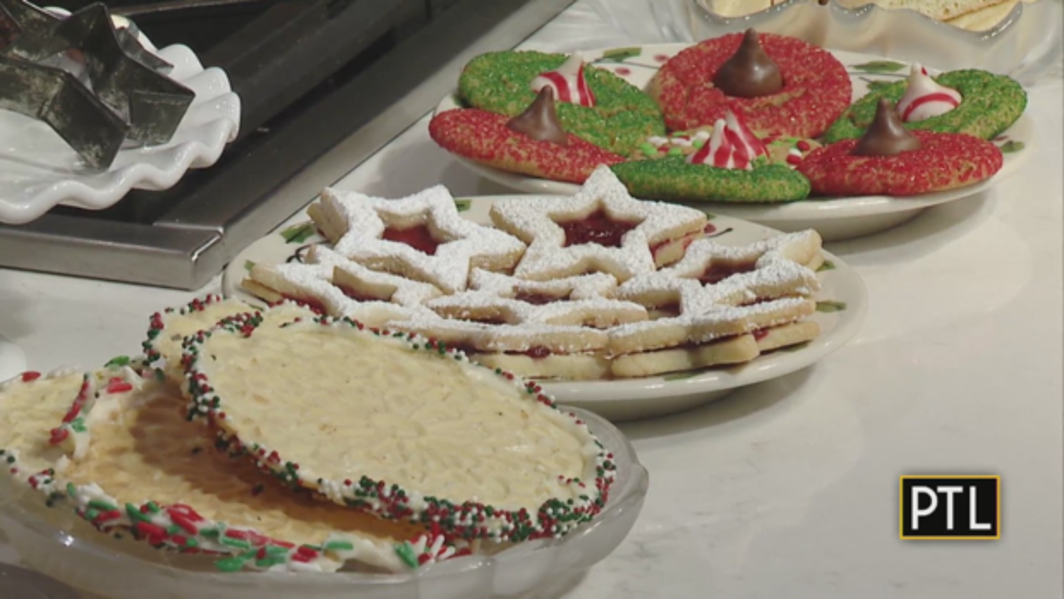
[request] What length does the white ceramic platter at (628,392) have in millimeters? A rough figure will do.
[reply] 204 millimetres.
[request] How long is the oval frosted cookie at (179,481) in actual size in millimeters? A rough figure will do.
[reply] 132 millimetres.
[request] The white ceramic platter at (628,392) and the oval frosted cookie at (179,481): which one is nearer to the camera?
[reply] The oval frosted cookie.
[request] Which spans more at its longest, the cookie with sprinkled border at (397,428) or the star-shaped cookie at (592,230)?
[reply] The cookie with sprinkled border.
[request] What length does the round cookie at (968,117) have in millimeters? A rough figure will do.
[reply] 83 millimetres.
